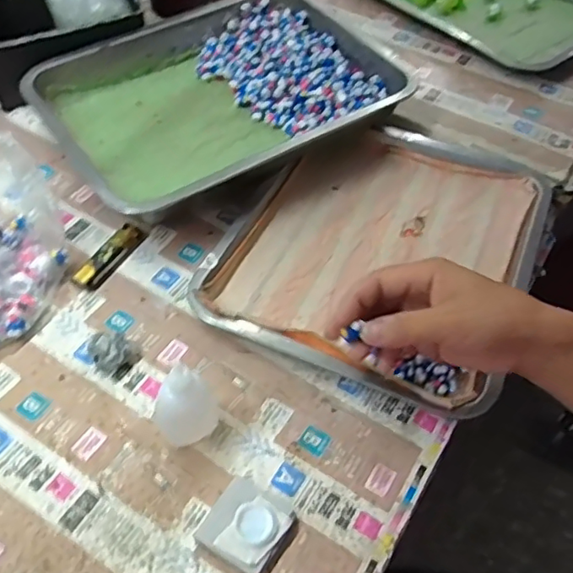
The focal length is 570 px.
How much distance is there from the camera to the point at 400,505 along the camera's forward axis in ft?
1.27

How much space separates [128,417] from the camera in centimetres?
42.2

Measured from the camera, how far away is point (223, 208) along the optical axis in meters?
0.56

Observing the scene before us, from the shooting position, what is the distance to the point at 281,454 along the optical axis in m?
0.41

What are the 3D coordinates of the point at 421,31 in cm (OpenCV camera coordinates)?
(16.0, -30.0, 70.8)

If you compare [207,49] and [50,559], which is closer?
[50,559]

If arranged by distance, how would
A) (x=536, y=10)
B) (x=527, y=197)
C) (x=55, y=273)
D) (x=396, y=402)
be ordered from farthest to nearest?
(x=536, y=10), (x=527, y=197), (x=55, y=273), (x=396, y=402)

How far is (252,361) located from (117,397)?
4.26 inches

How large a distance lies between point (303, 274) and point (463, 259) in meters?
0.15

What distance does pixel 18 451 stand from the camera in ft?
1.30

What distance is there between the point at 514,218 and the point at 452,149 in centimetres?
10.0

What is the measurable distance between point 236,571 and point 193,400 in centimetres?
11.3

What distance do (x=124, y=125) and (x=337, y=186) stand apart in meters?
0.24

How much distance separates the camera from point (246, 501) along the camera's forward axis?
14.62 inches

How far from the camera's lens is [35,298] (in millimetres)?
465

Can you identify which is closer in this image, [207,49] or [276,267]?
[276,267]

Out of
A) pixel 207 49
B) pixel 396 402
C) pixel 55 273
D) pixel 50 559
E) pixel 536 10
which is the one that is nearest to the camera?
pixel 50 559

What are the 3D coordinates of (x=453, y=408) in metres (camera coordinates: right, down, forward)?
(0.121, 0.089, 0.414)

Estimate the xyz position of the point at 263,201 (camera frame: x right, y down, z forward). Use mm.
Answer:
(-22, -82, 565)

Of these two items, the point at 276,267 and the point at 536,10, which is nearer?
the point at 276,267

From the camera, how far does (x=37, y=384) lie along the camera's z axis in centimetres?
43.4

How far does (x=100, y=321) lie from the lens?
472mm

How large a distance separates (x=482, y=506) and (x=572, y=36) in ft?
2.62
